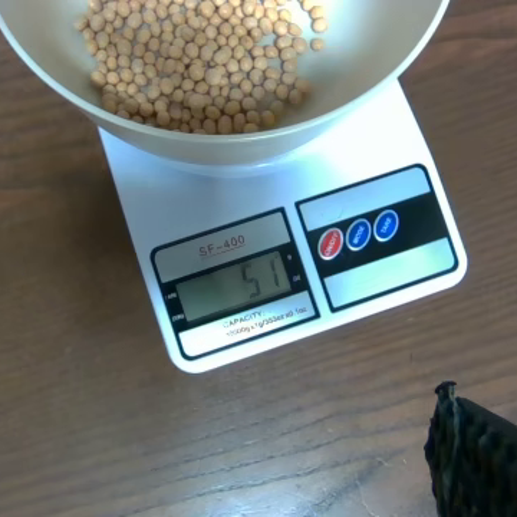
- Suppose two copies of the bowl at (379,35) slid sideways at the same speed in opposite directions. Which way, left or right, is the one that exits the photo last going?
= left
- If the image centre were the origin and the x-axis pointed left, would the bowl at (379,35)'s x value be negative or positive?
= negative
